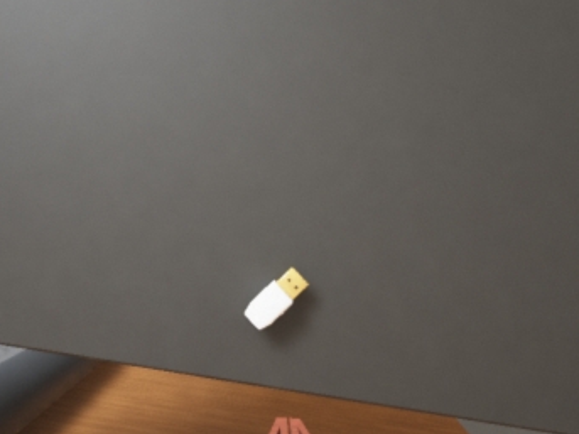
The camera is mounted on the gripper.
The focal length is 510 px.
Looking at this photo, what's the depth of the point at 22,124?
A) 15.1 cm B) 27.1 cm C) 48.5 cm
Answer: B
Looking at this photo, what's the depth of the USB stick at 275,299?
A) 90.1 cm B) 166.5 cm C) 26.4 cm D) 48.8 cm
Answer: C
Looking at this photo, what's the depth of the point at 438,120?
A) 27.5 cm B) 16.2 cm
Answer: A
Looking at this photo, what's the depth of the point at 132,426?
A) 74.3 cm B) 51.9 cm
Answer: A
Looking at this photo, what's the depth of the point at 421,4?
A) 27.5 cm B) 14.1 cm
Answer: A
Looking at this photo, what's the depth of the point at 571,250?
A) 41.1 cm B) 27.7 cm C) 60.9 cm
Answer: B
